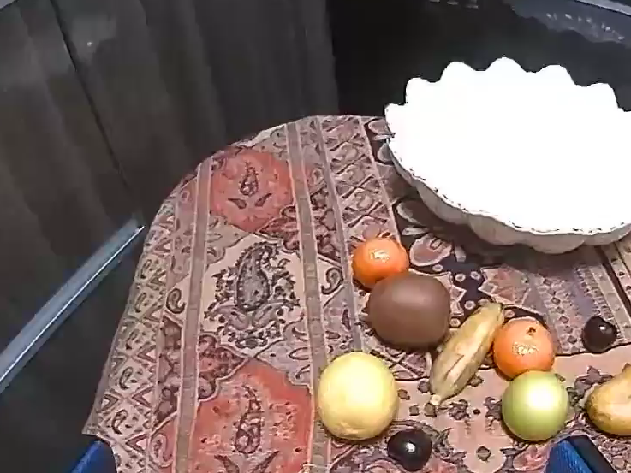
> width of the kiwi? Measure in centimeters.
6.2 centimeters
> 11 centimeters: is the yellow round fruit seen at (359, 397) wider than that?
No
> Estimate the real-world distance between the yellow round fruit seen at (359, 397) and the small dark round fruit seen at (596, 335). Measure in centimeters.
19.8 centimeters
